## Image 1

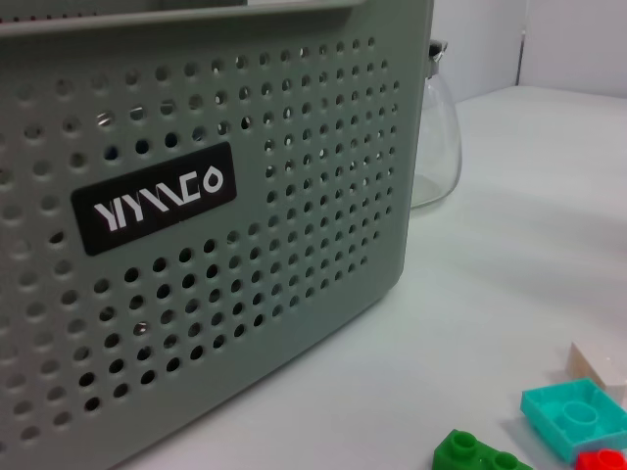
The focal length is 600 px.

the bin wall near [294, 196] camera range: 24.1 cm
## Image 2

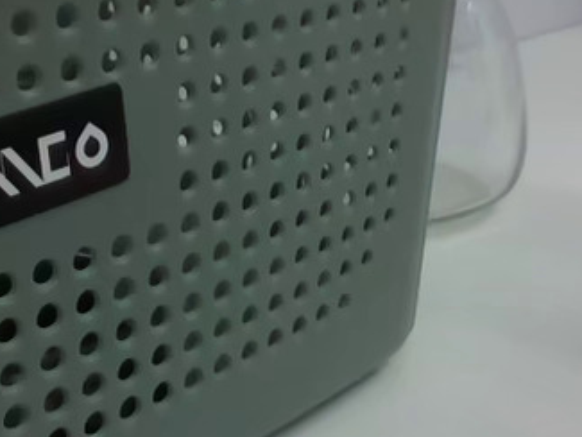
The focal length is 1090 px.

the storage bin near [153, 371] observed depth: 25.6 cm
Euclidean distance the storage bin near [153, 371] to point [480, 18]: 26.9 cm
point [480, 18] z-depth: 47.0 cm
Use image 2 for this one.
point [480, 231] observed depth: 47.9 cm
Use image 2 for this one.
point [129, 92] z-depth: 22.9 cm
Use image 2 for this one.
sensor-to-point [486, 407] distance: 33.9 cm
